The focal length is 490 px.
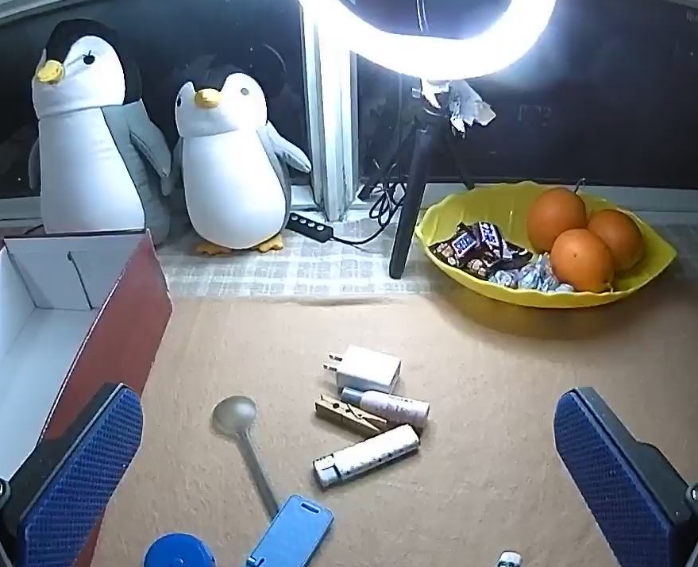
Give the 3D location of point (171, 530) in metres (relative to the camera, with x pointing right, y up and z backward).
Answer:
(-0.130, -0.186, -0.315)

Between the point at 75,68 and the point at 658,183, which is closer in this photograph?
the point at 75,68

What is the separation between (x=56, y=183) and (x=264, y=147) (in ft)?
0.86

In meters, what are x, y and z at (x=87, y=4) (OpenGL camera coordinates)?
(-0.342, 0.356, -0.495)

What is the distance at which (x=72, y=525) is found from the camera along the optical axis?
0.08m

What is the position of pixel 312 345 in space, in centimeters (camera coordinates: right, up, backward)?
(-3.5, -6.0, -46.5)

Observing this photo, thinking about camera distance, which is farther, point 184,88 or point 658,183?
point 658,183

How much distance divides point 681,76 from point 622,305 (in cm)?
36.5

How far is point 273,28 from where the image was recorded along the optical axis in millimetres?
530

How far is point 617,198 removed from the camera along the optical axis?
64.9 centimetres

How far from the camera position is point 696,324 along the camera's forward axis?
45.4 centimetres

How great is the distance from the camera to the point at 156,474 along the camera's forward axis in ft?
1.16

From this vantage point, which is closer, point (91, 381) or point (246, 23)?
point (91, 381)

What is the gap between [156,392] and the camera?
0.42m

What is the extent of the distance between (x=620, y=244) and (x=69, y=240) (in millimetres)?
586

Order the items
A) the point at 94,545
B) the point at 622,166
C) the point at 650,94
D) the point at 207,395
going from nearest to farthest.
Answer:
1. the point at 94,545
2. the point at 207,395
3. the point at 650,94
4. the point at 622,166

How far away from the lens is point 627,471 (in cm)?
7.6

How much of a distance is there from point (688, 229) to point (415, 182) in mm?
448

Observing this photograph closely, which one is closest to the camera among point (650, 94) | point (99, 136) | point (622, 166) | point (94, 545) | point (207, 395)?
point (94, 545)

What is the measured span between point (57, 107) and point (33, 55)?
184mm

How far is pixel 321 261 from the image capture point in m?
0.57

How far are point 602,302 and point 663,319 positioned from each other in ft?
0.30

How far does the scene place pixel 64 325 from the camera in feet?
1.58
